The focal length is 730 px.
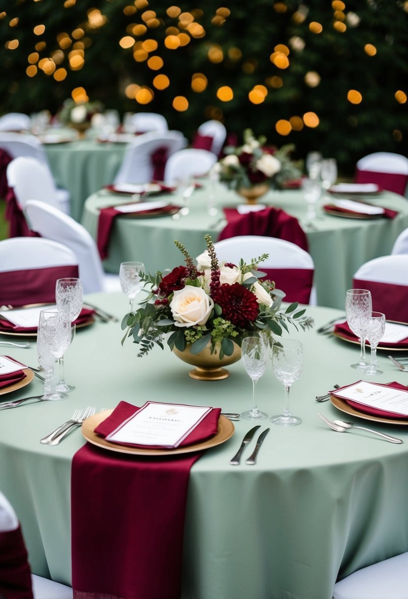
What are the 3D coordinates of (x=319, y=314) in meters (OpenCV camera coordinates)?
(0.41, 0.05, 2.56)

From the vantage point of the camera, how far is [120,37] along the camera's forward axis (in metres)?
10.2

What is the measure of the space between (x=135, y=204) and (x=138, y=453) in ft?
9.64

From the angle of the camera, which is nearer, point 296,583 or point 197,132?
point 296,583

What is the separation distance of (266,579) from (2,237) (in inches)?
253

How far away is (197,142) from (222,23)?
268 cm

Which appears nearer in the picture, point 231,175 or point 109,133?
point 231,175

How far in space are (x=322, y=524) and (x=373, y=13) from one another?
8.83 m

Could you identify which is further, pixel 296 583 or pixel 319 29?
pixel 319 29

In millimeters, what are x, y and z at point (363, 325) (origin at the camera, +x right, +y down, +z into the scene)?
(429, 70, 1954)

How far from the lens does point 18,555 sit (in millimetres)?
1218

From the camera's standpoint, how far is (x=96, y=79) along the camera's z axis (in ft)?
34.8

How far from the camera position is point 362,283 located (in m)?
2.56

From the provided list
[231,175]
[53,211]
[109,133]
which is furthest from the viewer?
[109,133]

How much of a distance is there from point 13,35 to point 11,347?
9.65m

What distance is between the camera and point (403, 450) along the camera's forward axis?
154cm

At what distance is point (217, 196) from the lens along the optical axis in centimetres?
469

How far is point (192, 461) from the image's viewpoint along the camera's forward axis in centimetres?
147

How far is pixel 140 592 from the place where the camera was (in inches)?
58.5

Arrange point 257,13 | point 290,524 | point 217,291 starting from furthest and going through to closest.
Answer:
1. point 257,13
2. point 217,291
3. point 290,524

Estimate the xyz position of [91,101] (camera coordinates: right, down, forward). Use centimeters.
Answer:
(-170, -298, 1093)

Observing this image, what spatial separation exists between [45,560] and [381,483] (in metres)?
0.78

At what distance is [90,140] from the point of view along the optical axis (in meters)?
7.93
